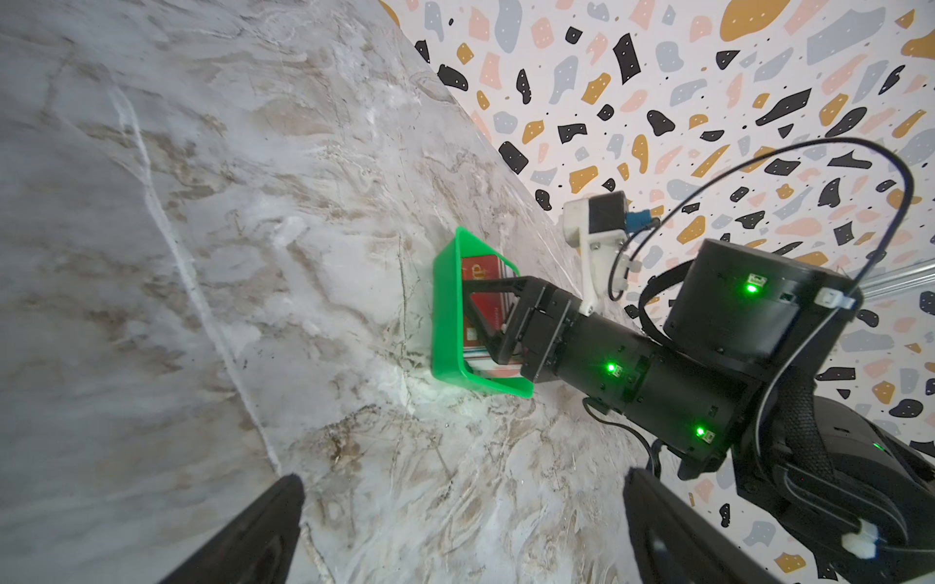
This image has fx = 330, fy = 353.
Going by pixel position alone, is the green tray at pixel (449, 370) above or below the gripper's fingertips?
Above
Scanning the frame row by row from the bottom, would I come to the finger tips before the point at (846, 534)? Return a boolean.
False
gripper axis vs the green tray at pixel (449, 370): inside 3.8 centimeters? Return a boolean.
False
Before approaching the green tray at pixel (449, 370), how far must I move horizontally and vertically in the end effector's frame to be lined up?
Left 0.9 centimeters, then down 6.5 centimeters
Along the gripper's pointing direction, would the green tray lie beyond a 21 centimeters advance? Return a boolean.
False
